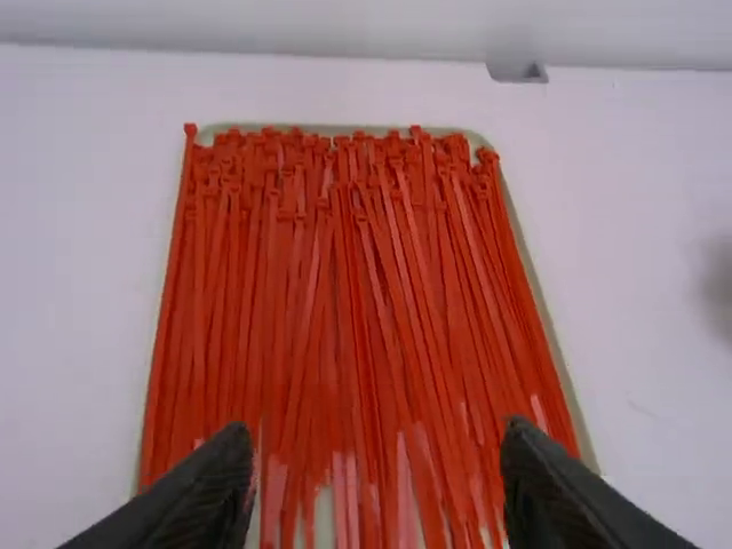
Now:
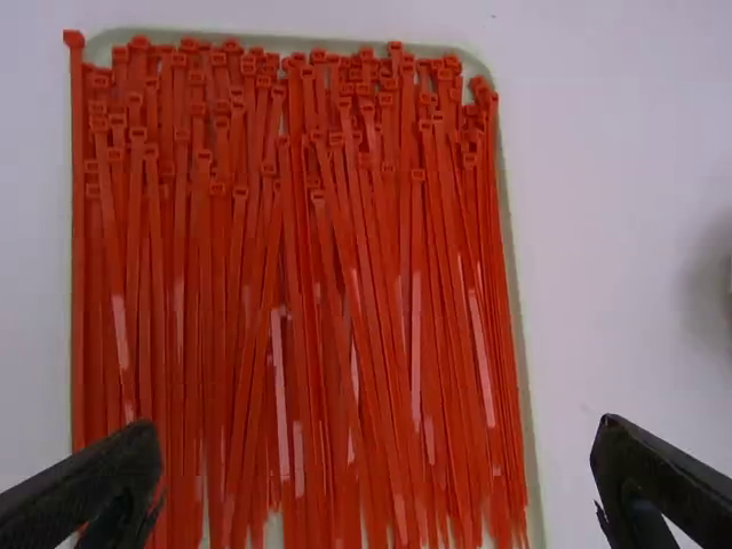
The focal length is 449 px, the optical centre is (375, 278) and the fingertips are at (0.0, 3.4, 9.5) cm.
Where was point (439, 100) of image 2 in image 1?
[452, 158]
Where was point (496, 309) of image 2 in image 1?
[523, 308]
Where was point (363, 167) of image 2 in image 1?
[396, 199]
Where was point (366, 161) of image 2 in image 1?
[398, 195]
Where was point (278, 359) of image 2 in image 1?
[331, 348]
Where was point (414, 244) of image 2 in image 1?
[444, 257]
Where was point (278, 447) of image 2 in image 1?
[331, 430]
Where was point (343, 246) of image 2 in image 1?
[385, 256]
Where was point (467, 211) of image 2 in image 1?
[485, 231]
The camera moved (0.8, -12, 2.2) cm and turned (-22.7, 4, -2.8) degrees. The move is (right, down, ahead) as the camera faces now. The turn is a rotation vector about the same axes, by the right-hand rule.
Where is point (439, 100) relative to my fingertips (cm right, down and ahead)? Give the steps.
Match in image 1: (452, 158)
Lens distortion: small
Without the rotation = (452, 158) rotated by (22.7, -4, 2.8) degrees = (445, -61)
Parallax in y = -61 - 100 = -161 px
Pixels from centre = -61 - 278 = -339 px
Depth = (focal length * move down - pixels from centre * move ahead) / parallax = (449 * (-12) - (-339) * 2.2) / (-161) = (-5388 - (-745.8)) / (-161) = -4642.2 / (-161) = 28.8 cm
Right of the camera ≈ 4.1 cm
Down from the camera ≈ -11.6 cm
From the fingertips = (right, down, depth) - fingertips = (4.1, -11.6, 28.8) - (0.0, 3.4, 9.5) = (4.1, -15.0, 19.3) cm
Between the fingers? no
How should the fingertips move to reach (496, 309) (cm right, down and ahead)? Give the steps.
Match in image 1: (523, 308)
Lens distortion: small
Without the rotation = (523, 308) rotated by (22.7, -4, 2.8) degrees = (498, 133)
Parallax in y = 133 - 309 = -176 px
Pixels from centre = 133 - 278 = -145 px
Depth = (focal length * move down - pixels from centre * move ahead) / parallax = (449 * (-12) - (-145) * 2.2) / (-176) = (-5388 - (-319)) / (-176) = -5069 / (-176) = 28.8 cm
Right of the camera = (x - centre x) * depth / focal length = (496 - 375) * 28.8 / 449 = 7.8 cm
Down from the camera = (y - centre y) * depth / focal length = (309 - 278) * 28.8 / 449 = 2.0 cm
From the fingertips = (right, down, depth) - fingertips = (7.8, 2.0, 28.8) - (0.0, 3.4, 9.5) = (7.8, -1.4, 19.3) cm
Between the fingers? no
